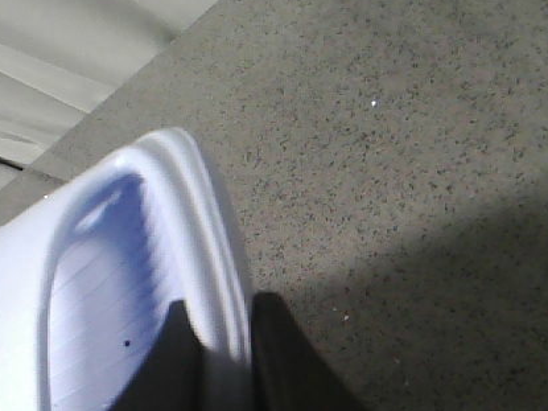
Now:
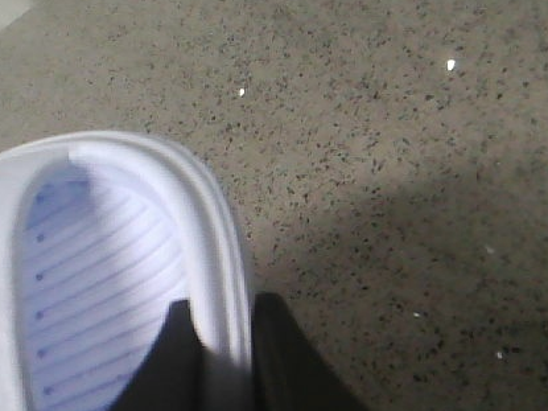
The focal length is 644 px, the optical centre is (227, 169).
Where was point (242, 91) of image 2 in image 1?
[373, 103]
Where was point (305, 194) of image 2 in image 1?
[448, 186]
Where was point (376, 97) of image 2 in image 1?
[510, 92]
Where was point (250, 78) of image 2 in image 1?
[380, 90]
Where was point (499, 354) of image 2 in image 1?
out of view
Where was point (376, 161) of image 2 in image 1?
[517, 149]
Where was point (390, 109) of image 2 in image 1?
[525, 101]
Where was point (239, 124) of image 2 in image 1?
[374, 132]
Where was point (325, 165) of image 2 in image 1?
[465, 159]
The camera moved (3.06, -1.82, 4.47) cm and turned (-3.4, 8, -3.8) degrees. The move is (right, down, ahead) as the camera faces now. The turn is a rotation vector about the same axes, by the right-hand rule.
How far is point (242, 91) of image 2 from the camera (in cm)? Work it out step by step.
Same point in image 1: (373, 103)
Lens distortion: small
Corrected for the turn = (373, 103) rotated by (3.4, -8, 3.8) degrees = (287, 73)
Disparity in x = 287 - 242 = 45 px
Pixels from centre = 287 - 227 = 60 px
Depth = (focal length * move right - pixels from centre * move ahead) / disparity = (644 * 3.06 - 60 * 4.47) / 45 = (1970.64 - 268.2) / 45 = 1702.44 / 45 = 37.8 cm
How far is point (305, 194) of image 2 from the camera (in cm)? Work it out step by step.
Same point in image 1: (448, 186)
Lens distortion: small
Corrected for the turn = (448, 186) rotated by (3.4, -8, 3.8) degrees = (351, 159)
Disparity in x = 351 - 305 = 46 px
Pixels from centre = 351 - 227 = 124 px
Depth = (focal length * move right - pixels from centre * move ahead) / disparity = (644 * 3.06 - 124 * 4.47) / 46 = (1970.64 - 554.28) / 46 = 1416.36 / 46 = 30.8 cm
